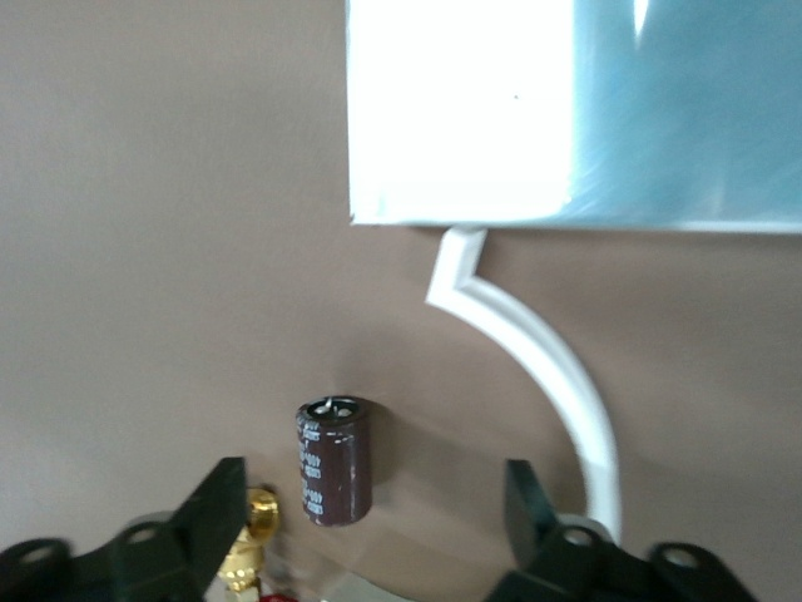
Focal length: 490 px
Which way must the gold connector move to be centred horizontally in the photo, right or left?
Right
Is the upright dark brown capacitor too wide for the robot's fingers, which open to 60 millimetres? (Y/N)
N
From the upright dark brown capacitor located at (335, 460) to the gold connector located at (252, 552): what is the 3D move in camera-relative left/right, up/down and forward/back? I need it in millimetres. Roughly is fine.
46 millimetres to the left, 58 millimetres down, 45 millimetres forward
